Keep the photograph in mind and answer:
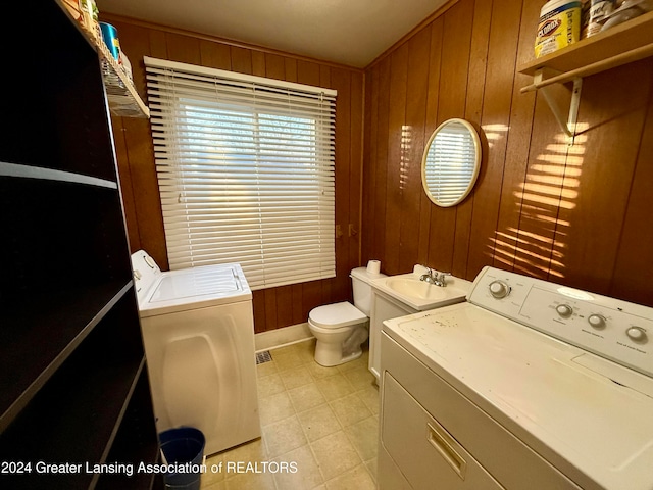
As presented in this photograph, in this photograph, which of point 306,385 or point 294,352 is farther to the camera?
point 294,352

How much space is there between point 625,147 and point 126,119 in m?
2.55

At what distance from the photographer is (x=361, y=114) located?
8.14 feet

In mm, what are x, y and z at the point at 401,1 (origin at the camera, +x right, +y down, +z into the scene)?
(438, -1420, 1595)

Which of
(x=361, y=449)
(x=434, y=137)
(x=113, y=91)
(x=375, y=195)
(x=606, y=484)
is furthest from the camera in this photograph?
(x=375, y=195)

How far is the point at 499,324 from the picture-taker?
113 centimetres

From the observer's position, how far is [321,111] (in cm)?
231

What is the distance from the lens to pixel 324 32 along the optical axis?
6.16 ft

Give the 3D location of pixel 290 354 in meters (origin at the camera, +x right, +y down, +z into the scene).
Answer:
(-0.32, 0.96, 2.39)

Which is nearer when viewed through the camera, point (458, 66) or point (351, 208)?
point (458, 66)

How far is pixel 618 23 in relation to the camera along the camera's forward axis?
82 cm

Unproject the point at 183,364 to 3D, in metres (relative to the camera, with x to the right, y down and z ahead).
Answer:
(-0.71, 0.60, 1.36)

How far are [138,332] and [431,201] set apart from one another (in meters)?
1.75

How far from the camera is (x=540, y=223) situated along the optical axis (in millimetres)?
1280

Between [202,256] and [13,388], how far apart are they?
172cm

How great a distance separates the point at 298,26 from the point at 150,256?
1.86 m

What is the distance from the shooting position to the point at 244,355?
1460 mm

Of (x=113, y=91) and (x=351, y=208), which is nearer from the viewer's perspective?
(x=113, y=91)

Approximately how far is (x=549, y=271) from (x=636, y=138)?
0.58m

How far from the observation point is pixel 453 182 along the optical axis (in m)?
1.69

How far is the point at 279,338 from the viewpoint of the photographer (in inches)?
98.1

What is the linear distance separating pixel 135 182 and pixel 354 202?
5.68 feet

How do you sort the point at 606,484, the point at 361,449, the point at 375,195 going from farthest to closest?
the point at 375,195, the point at 361,449, the point at 606,484
